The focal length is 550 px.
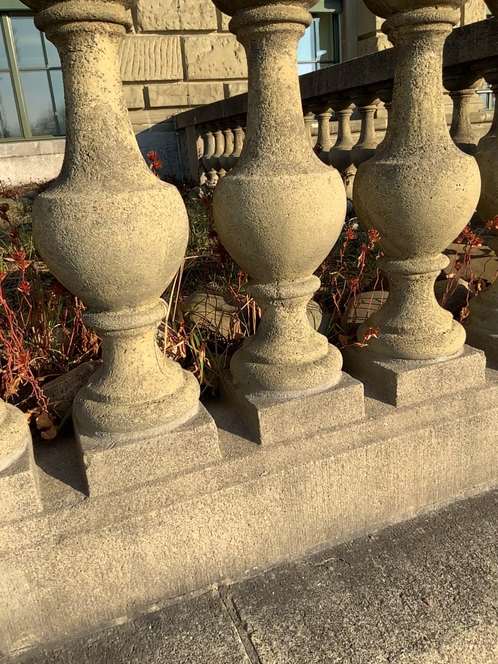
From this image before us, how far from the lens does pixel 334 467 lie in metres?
0.88

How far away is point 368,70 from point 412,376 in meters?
2.59

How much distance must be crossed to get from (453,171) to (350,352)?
36cm

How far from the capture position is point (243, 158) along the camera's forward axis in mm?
788

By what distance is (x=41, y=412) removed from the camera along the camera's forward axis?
836 mm

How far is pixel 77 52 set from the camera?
0.66 metres

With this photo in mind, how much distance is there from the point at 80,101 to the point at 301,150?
0.30 metres

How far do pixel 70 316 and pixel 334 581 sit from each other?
23.1 inches

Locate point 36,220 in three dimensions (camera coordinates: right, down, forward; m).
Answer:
(-0.27, -0.13, 0.70)

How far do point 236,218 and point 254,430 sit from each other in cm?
33

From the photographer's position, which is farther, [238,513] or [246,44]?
[238,513]

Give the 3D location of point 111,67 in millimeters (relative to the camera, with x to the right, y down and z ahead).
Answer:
(-168, -318, 680)

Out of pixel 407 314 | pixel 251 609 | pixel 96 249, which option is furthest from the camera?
pixel 407 314

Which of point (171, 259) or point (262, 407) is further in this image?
point (262, 407)

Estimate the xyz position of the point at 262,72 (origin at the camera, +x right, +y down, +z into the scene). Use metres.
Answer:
(0.02, -0.35, 0.77)

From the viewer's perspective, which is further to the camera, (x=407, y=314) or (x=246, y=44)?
(x=407, y=314)

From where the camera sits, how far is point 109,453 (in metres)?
0.76

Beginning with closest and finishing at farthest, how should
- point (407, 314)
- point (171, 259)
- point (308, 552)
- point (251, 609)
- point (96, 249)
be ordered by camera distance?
point (96, 249) → point (171, 259) → point (251, 609) → point (308, 552) → point (407, 314)

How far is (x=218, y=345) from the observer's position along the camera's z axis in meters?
1.02

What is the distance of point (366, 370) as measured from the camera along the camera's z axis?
0.99m

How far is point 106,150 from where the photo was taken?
690 mm

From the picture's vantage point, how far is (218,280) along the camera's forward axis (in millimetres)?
1000

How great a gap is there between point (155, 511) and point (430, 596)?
421 millimetres
